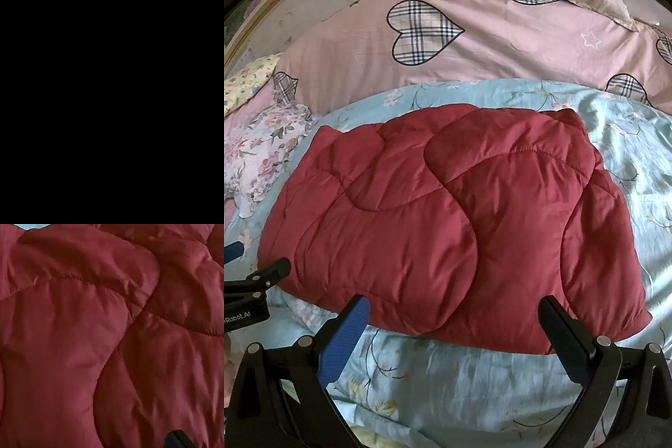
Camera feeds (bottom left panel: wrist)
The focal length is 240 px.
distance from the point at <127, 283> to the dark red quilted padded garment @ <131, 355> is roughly 66 mm
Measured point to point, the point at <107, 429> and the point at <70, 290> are 115 mm apart.
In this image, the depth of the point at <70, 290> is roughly 199 mm.
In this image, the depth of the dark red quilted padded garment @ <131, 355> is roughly 170 mm.
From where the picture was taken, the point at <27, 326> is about 176 mm away.
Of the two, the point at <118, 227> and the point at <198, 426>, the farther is the point at <118, 227>.
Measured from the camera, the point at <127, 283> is 203 mm away.
